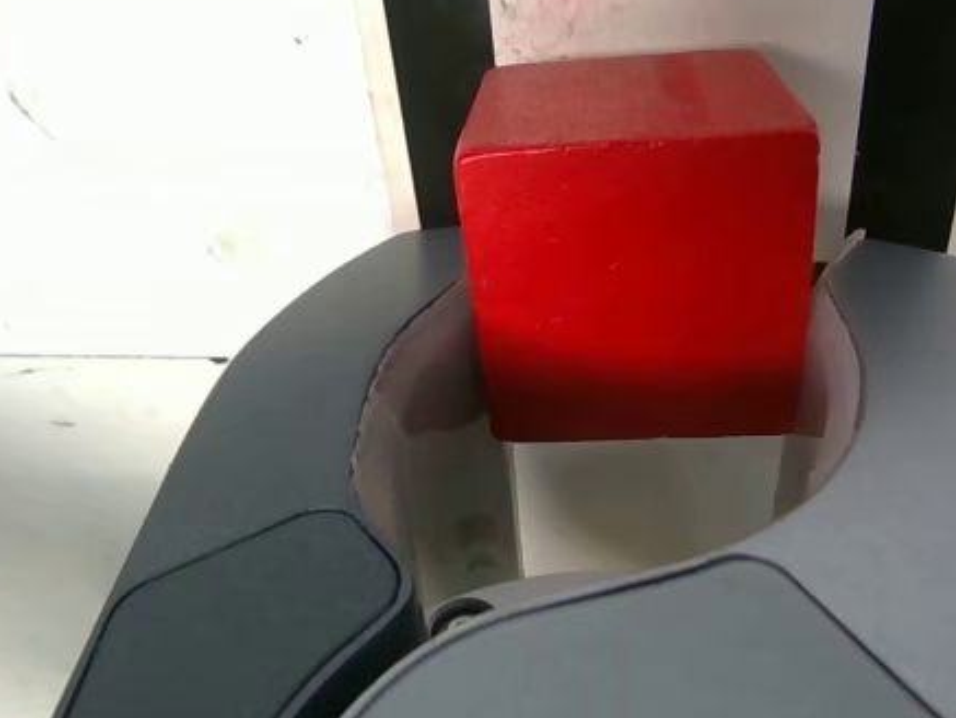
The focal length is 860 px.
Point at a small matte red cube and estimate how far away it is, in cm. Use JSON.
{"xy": [639, 189], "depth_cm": 9.5}
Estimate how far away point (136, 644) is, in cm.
6.8
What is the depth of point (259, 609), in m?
0.07
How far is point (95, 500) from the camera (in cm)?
22.8
